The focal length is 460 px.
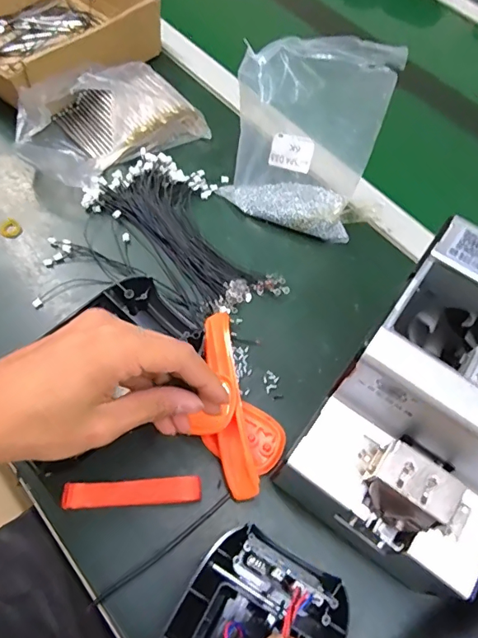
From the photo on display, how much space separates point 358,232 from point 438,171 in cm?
51.3

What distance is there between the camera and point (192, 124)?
0.521 meters

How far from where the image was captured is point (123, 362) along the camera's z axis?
0.240 m

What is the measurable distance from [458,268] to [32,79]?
446mm

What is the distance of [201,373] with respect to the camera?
0.268 metres

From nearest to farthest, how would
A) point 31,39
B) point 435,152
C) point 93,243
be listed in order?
1. point 93,243
2. point 31,39
3. point 435,152

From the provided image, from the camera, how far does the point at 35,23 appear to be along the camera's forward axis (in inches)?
23.18

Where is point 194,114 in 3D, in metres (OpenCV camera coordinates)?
(-0.050, -0.230, 0.515)

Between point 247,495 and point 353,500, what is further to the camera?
point 247,495

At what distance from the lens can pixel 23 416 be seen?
230 mm

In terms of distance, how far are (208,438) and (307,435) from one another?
0.298ft

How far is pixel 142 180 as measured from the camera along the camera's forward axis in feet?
1.542

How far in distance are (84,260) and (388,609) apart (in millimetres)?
375

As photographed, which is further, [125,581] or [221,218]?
[221,218]

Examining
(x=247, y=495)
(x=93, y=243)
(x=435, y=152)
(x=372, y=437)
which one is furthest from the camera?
(x=435, y=152)

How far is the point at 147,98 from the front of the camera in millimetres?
476

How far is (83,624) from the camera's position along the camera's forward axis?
448 millimetres

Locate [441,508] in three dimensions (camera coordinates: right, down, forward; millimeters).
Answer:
(110, 103, 249)

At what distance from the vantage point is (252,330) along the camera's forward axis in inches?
16.08

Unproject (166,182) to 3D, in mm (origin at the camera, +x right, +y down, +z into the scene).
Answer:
(-75, -141, 474)

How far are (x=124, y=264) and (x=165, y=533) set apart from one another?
238mm

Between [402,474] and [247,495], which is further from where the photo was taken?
[247,495]

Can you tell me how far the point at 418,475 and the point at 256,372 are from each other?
0.539 ft
